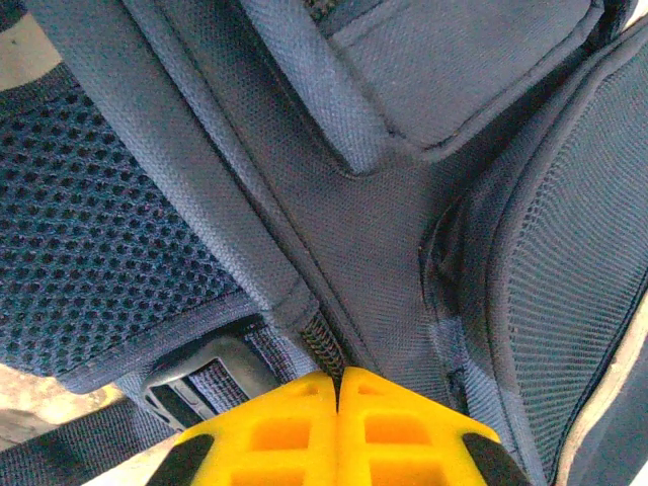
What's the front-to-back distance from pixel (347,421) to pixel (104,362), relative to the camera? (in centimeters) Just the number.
3.5

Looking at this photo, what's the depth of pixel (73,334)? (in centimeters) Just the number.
9.6

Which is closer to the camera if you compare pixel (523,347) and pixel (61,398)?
pixel (523,347)

